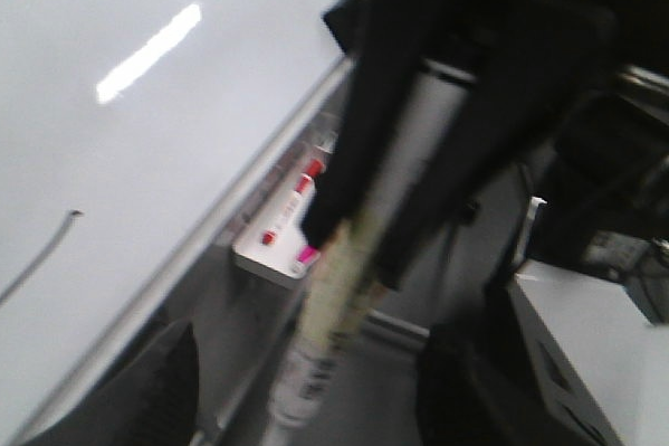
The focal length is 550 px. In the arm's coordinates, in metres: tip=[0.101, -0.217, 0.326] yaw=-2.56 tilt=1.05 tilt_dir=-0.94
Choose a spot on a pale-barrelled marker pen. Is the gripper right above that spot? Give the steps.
Pale-barrelled marker pen: pixel (317, 351)
Where the gripper would land: (315, 426)
Offset right in the picture ≈ 0.001 m
Offset up in the picture ≈ 0.012 m
Picture right, in the arm's axes = (cos(yaw), sin(yaw)) = (cos(-2.56), sin(-2.56)) = (-0.836, -0.549)
Picture up, in the arm's axes = (-sin(yaw), cos(yaw)) = (0.549, -0.836)
Move = offset right * picture right + offset up * picture up = 0.001 * (-0.836, -0.549) + 0.012 * (0.549, -0.836) = (0.006, -0.011) m
New position = tip + move = (0.101, -0.217) + (0.006, -0.011) = (0.107, -0.228) m
Length of the move = sqrt(0.006^2 + (-0.011)^2) = 0.013 m
Lined up (within 0.02 m)? 0.013 < 0.02, so yes
